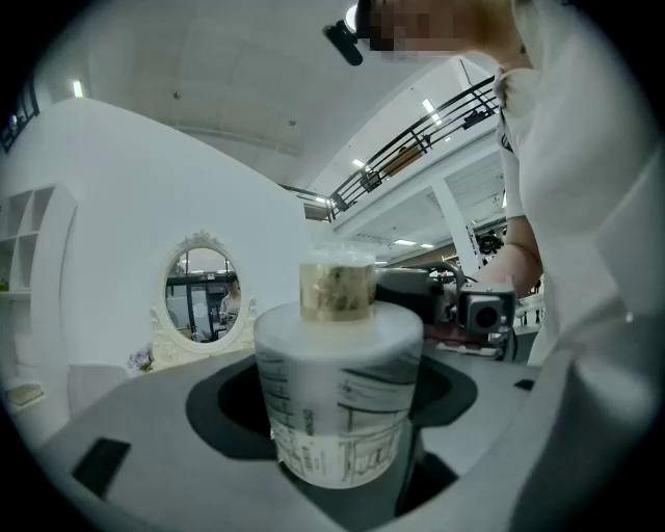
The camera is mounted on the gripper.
- Distance of the point at (x=290, y=138) from the lens in meters? Tell me briefly.
- Maybe 3.37m.
- Quick check: how far is the point at (x=426, y=138) from the point at (x=253, y=278) in meters? Tell me briefly.
- It comes to 3.43m.
- How far is the point at (x=263, y=147) from me, looking through this camera in meters? Tell me briefly.
- About 3.45m.
- What is the distance between the camera and the point at (x=262, y=209) in meters? Tell me briefly.
- Maybe 1.09m.
- Please tell me whether the point at (x=224, y=176) or the point at (x=426, y=138) is farther from the camera. Tell me briefly.
- The farther one is the point at (x=426, y=138).
- Guess how far the point at (x=253, y=278) is from the lens. Give it in meters. Tell me briefly.
- Its depth is about 0.92m.
- i need the depth for the point at (x=301, y=160)
Give it in meters. Tell me briefly.
- 4.08m.
